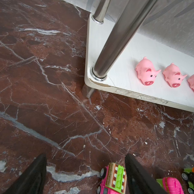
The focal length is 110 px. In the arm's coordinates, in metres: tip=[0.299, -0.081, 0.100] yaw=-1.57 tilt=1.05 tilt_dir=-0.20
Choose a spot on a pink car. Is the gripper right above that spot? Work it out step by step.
Pink car: pixel (113, 179)
Spot straight below the gripper: (66, 164)
Offset right in the image ≈ 0.060 m
Offset up in the image ≈ -0.017 m
Image right, in the arm's axes = (cos(yaw), sin(yaw)) = (cos(-1.57), sin(-1.57)) = (0.001, -1.000)
Image up, in the arm's axes = (-sin(yaw), cos(yaw)) = (1.000, 0.001)
Move = offset right × image right + offset up × image up = 0.060 × (0.001, -1.000) + (-0.017) × (1.000, 0.001) = (-0.017, -0.060) m
Target = tip + move = (0.299, -0.081) + (-0.017, -0.060) = (0.282, -0.141) m
Distance to move = √((-0.017)² + (-0.060)²) = 0.062 m
Lined up (within 0.02 m)? 0.062 ≥ 0.02, so no
